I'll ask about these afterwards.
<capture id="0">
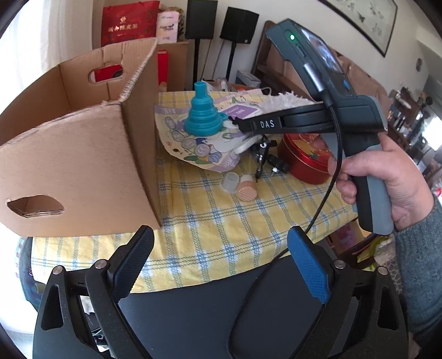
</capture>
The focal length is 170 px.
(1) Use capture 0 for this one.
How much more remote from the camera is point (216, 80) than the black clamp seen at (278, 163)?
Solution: Roughly 523 mm
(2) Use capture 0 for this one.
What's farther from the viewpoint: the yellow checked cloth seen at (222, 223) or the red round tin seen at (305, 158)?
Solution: The red round tin
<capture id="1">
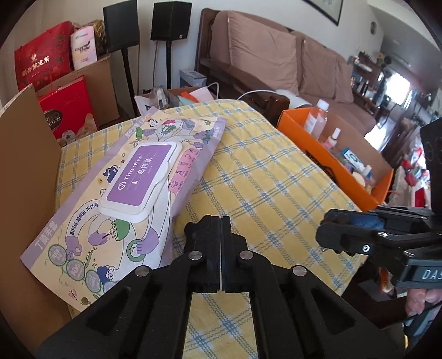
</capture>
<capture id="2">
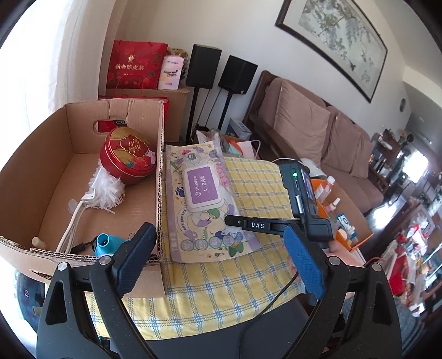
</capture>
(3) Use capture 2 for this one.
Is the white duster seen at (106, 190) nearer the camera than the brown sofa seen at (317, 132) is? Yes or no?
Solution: Yes
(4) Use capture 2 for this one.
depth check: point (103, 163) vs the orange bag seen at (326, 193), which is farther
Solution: The orange bag seen at (326, 193)
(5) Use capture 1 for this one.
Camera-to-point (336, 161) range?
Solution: Roughly 260 mm
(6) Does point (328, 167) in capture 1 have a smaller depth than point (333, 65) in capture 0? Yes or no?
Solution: No
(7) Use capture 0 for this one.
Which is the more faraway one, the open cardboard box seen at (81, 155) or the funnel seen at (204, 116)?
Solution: The funnel
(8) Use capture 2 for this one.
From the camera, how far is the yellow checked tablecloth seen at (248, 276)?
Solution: Roughly 238 mm
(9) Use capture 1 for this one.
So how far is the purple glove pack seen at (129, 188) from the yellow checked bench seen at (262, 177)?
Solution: Roughly 161 mm
